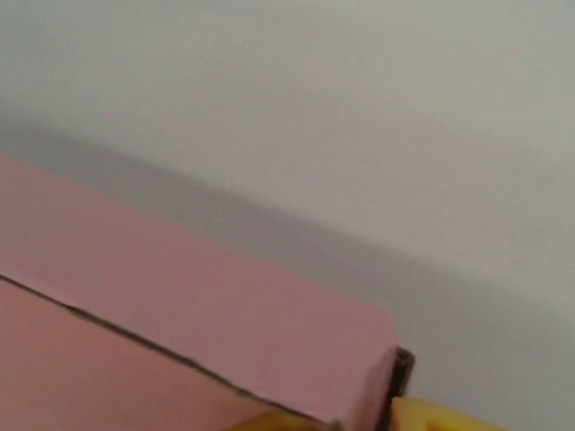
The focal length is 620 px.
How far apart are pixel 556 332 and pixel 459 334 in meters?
0.03

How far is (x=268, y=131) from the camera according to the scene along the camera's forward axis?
0.25 m

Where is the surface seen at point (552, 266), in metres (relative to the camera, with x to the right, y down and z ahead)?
(0.092, 0.018, 0.206)

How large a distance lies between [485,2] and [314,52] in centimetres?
8.6

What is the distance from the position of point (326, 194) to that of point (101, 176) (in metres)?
0.09

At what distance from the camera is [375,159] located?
0.780 feet

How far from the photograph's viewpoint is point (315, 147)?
24.4 centimetres

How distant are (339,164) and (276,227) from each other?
3.6 centimetres

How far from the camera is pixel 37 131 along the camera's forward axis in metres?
0.26

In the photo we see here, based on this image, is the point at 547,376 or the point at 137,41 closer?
the point at 547,376

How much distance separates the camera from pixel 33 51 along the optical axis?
0.947 feet

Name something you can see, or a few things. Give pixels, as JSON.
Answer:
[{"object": "paper box", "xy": [137, 301]}]

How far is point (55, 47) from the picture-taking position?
0.29 meters

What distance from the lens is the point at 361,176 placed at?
23.4 cm

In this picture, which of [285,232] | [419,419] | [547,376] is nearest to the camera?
[419,419]

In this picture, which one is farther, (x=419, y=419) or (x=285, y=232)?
(x=285, y=232)

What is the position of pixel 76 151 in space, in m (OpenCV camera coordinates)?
(-0.083, -0.026, 0.255)

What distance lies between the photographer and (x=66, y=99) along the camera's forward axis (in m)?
0.27
